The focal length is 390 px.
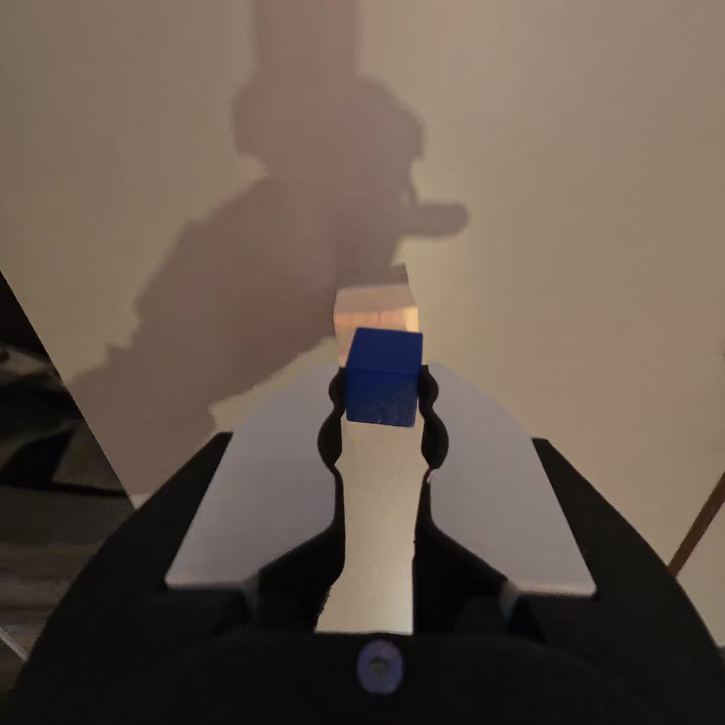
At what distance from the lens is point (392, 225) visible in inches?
10.21

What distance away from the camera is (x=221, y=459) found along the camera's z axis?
0.282 ft

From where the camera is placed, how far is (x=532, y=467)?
82 mm

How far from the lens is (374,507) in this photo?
0.381m

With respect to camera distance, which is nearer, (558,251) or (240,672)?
(240,672)

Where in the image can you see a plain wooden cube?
(376,309)

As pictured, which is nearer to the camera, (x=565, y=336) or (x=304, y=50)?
(x=304, y=50)

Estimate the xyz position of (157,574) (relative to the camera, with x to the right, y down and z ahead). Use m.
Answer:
(-0.033, 0.034, 0.062)

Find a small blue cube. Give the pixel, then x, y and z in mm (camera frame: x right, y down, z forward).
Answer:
(384, 374), at (8, 5, 126)

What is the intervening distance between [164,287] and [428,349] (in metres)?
0.190

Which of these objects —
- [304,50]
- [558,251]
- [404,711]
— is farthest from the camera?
[558,251]

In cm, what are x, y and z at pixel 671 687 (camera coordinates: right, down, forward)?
(4.1, 4.3, 4.5)

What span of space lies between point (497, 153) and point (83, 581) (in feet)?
0.882

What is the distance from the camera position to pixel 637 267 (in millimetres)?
269

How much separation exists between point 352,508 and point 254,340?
0.196m

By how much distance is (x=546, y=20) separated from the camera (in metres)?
0.212

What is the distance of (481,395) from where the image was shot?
10.8 centimetres

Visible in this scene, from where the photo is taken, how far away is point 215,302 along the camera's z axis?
284 mm

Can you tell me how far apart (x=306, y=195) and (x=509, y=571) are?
24.1 cm
